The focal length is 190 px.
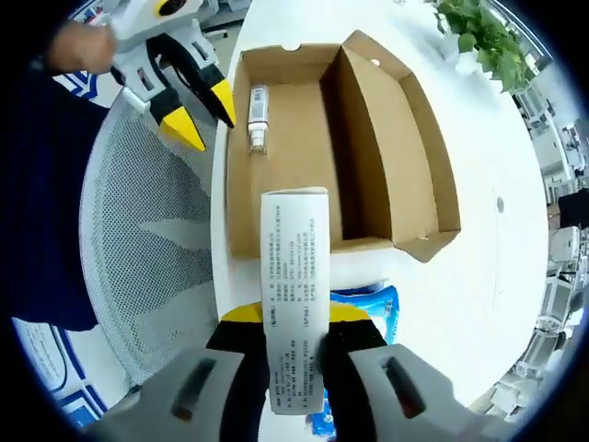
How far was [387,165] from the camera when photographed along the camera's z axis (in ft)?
0.60

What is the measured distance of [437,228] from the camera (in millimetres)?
237

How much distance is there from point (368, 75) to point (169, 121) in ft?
0.85

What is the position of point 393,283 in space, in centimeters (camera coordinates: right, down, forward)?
(14.4, 9.6, 24.7)

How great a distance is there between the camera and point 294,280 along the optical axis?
7.5 cm

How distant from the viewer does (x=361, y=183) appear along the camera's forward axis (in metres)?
0.23

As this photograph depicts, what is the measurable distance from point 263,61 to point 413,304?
45.0 cm

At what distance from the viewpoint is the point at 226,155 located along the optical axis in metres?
0.27

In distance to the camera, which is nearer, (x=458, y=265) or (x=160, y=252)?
(x=160, y=252)

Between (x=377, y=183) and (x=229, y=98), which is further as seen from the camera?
(x=377, y=183)

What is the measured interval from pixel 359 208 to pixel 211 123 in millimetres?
286

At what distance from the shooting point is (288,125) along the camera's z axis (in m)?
0.28

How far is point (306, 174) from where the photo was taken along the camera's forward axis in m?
0.27

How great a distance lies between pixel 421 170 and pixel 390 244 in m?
0.15

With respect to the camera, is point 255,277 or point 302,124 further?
point 302,124

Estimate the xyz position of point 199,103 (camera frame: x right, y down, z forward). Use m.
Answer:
(-0.170, -0.203, 0.269)

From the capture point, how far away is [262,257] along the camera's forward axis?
76 millimetres
